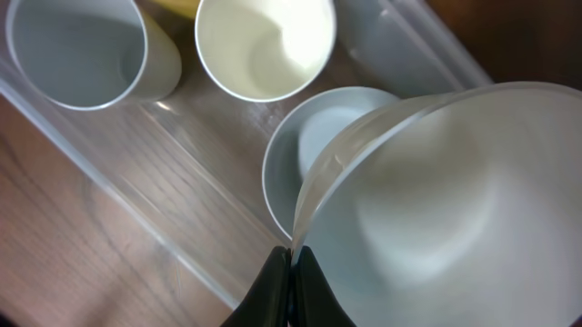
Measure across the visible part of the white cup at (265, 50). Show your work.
Physical size: about 7.2 cm
Edges: (198, 50), (331, 50)
Size in the image = 331 - 198 = 133 px
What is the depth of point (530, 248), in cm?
12.7
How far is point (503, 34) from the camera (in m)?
0.237
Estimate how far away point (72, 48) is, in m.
0.192
